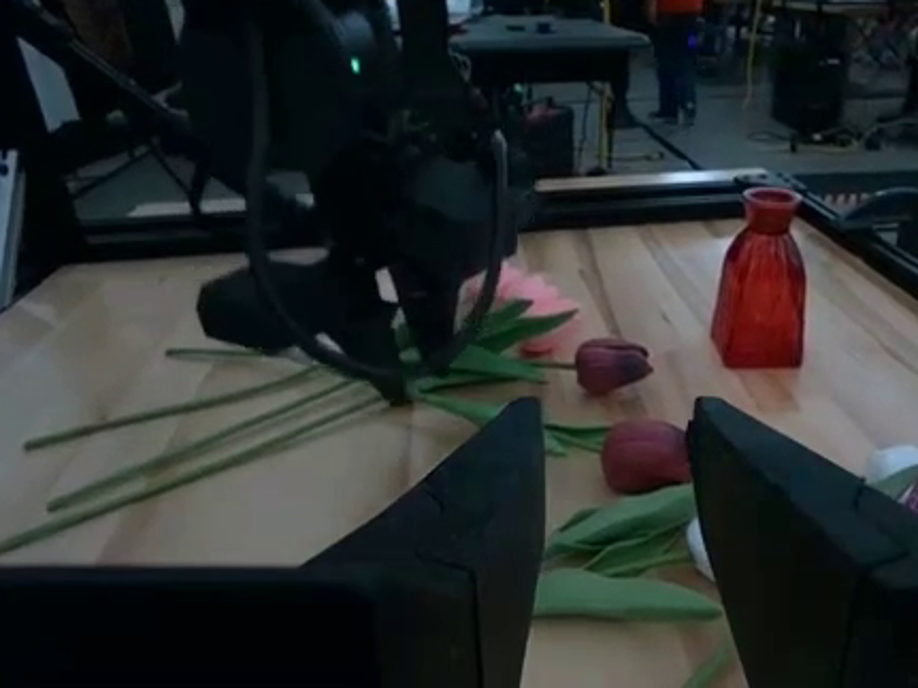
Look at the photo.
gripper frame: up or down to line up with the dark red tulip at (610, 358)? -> down
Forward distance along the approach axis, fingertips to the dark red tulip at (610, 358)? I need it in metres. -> 0.282
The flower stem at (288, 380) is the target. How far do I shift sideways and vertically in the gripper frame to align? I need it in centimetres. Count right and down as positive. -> -18.6, 14.7
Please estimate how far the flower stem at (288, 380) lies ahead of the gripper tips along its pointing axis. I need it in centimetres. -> 30.9
